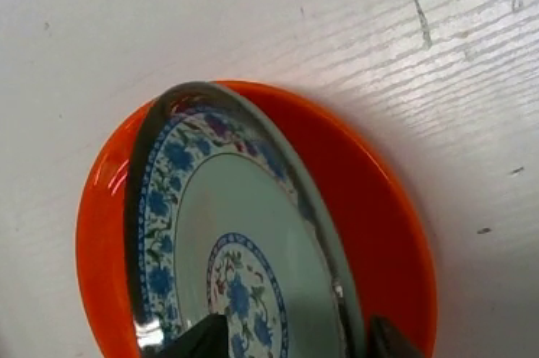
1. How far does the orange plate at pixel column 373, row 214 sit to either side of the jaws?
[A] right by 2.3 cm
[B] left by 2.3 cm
[A] right by 2.3 cm
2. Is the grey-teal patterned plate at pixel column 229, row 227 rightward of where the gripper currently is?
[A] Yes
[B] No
[B] No
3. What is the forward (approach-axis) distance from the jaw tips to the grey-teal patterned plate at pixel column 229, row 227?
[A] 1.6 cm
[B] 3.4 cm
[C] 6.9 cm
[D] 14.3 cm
[B] 3.4 cm
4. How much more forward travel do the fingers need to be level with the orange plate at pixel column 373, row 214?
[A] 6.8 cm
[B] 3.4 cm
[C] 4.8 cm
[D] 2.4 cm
[C] 4.8 cm
